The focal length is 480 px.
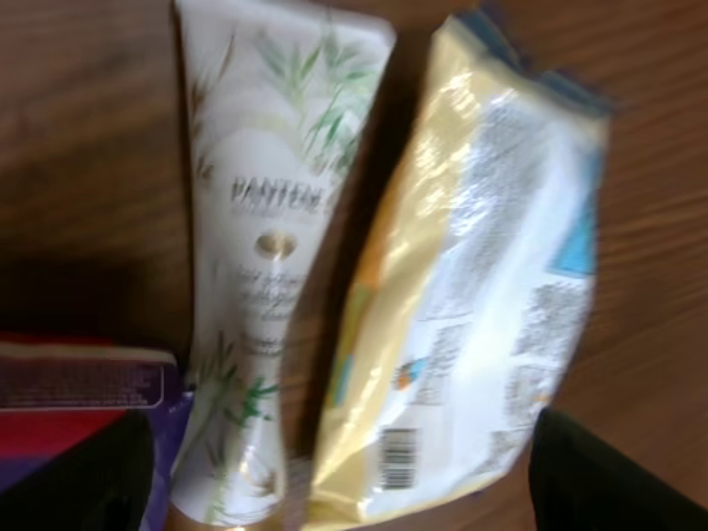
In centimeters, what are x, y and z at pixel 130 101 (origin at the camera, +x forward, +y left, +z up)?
(16.9, 8.1, 5.9)

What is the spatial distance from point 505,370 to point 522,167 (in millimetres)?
99

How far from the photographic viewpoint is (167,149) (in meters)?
0.178

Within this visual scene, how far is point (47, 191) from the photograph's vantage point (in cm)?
16.7

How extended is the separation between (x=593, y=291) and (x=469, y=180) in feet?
0.488

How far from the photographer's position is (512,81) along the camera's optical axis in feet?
0.569

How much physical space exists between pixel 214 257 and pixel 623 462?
13.1 centimetres

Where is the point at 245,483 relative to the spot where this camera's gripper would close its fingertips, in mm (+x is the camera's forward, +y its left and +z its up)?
(69, 33, -42)

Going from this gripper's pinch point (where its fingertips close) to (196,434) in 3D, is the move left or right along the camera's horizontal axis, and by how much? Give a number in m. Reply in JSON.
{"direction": "left", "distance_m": 0.049}

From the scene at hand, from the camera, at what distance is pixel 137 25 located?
163mm

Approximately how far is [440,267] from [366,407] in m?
0.065

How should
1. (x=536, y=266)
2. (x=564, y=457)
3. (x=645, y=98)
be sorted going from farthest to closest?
(x=645, y=98)
(x=536, y=266)
(x=564, y=457)

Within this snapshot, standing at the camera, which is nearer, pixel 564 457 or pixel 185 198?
pixel 564 457

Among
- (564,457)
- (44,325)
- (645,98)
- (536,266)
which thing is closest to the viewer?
(564,457)

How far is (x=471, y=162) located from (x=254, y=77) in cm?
8.0

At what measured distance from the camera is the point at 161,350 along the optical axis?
0.197m

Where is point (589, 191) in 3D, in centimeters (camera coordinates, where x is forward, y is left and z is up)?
(21.2, -10.2, 3.2)

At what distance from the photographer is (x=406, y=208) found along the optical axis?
0.576ft

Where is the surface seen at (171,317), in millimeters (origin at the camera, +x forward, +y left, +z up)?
(195, 75, -22)

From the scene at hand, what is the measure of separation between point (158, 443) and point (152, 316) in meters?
0.058

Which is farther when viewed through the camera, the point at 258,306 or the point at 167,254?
the point at 167,254

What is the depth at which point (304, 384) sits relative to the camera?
227 mm

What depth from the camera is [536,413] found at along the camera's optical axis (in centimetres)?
24.7

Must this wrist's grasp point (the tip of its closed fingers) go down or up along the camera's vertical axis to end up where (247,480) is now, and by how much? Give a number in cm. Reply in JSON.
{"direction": "down", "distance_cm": 4.1}

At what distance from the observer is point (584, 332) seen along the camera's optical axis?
286 millimetres

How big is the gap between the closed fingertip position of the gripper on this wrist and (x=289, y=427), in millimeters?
145

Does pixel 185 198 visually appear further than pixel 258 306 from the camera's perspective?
Yes
